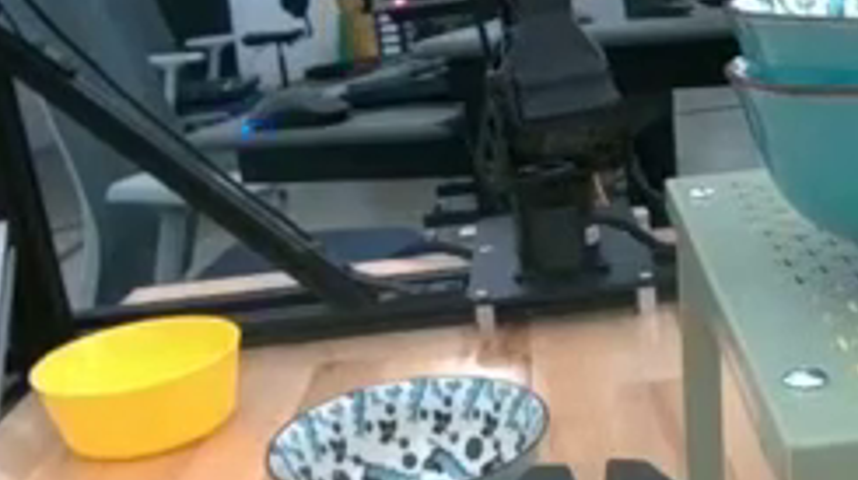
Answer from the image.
Operator: how wide would u say the yellow bowl at column 162, row 397 is
A: 73 mm B: 103 mm
Robot: B
Operator: What is the depth value of the yellow bowl at column 162, row 397?
A: 1303 mm B: 616 mm
Robot: B
